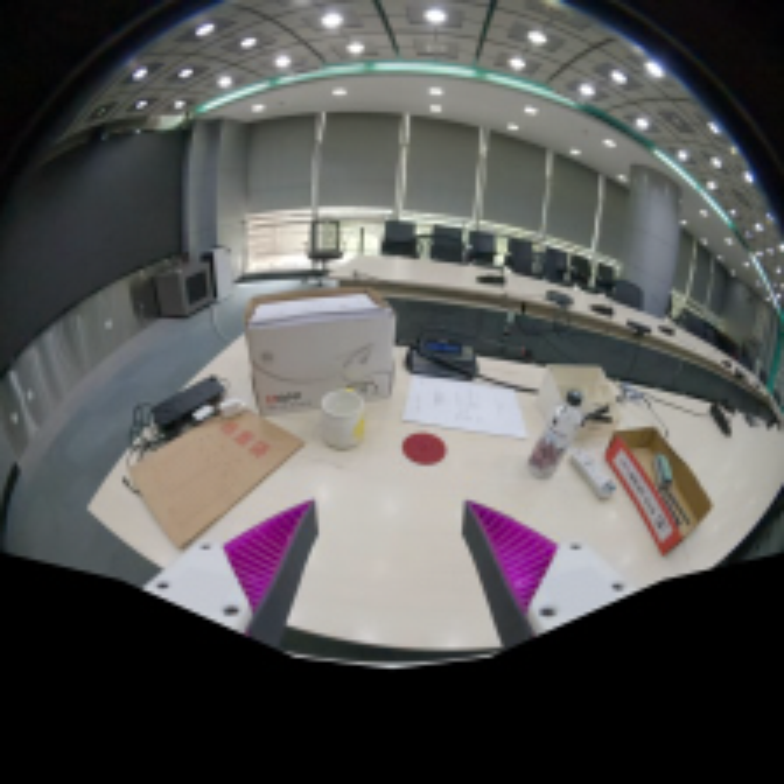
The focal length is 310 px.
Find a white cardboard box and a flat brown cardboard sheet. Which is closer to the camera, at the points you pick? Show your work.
White cardboard box: pixel (320, 344), depth ≈ 59.7 cm
Flat brown cardboard sheet: pixel (211, 474), depth ≈ 49.0 cm
Depths: 49.0 < 59.7
Answer: flat brown cardboard sheet
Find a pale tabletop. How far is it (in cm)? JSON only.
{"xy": [386, 498], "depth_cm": 50.4}
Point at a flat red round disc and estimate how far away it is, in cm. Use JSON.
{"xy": [425, 449], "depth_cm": 61.0}
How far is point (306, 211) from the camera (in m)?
4.269
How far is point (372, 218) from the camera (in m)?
4.488
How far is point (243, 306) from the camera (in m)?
3.474
